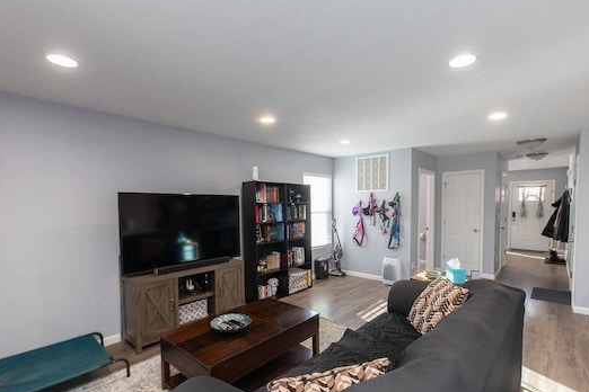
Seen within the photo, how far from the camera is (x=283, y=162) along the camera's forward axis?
509 cm

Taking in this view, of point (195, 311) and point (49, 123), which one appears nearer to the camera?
point (49, 123)

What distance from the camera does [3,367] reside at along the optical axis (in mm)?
2328

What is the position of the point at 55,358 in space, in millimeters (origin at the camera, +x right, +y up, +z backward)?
(-1969, -1356, -2444)

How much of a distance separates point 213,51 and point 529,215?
31.2 feet

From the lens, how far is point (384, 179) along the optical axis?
5251mm

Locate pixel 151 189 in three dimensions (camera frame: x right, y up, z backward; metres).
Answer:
(-1.65, 0.06, -3.50)

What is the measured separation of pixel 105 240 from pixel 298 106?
2.41 metres

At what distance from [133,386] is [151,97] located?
241 cm

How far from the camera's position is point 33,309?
2.68 meters

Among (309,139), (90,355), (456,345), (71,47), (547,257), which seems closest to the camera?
(456,345)

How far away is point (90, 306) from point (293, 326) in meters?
2.15

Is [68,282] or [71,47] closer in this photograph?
[71,47]

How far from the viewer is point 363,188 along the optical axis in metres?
5.54

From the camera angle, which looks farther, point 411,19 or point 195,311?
point 195,311

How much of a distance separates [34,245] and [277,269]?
2846 mm

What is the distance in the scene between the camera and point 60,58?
2.00m

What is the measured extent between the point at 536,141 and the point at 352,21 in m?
3.76

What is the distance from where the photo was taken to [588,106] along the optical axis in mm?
2846

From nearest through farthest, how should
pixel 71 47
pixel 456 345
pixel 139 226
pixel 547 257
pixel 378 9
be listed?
pixel 456 345
pixel 378 9
pixel 71 47
pixel 139 226
pixel 547 257

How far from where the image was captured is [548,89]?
8.03 feet

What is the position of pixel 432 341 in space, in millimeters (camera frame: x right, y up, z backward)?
(515, -544, -1049)

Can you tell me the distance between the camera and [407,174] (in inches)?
195
